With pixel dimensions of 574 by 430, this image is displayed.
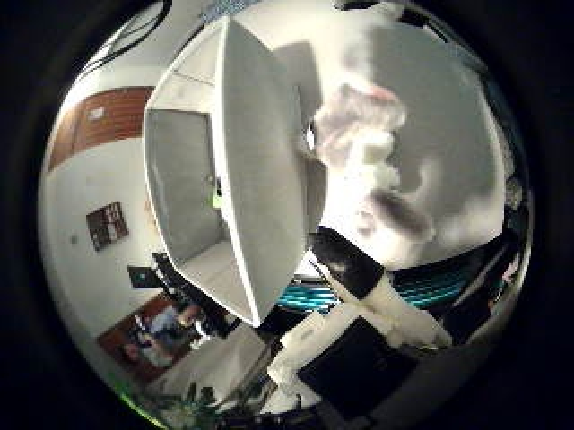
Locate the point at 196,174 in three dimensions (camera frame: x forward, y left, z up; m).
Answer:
(0.257, 0.191, 0.081)

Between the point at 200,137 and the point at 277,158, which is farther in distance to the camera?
the point at 200,137

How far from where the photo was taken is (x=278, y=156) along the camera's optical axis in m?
0.13

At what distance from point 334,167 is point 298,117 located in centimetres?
10.2

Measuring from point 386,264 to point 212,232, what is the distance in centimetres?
37.7

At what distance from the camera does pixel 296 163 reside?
0.17 meters

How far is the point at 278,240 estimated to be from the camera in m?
0.14

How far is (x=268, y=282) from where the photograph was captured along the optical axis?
126 mm

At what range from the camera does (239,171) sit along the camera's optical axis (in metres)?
0.08

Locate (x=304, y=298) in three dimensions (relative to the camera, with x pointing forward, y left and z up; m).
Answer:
(0.371, -0.060, -0.265)

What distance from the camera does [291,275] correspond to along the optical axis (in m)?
0.19

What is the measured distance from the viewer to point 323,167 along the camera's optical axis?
0.20 m

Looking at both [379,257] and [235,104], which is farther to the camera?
[379,257]

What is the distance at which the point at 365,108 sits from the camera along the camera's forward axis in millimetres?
76

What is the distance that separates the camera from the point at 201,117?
23.9cm

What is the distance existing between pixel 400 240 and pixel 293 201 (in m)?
0.19

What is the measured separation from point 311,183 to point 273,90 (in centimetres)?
14.3

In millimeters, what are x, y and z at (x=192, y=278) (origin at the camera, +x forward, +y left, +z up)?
(198, 164, -119)

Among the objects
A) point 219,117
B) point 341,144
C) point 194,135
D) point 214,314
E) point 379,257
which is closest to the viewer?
point 219,117

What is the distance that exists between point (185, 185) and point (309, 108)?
27.1 cm

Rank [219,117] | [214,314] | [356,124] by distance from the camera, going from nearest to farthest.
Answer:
[219,117], [356,124], [214,314]

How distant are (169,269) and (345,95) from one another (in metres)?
1.36

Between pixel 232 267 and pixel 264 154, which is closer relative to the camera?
pixel 264 154
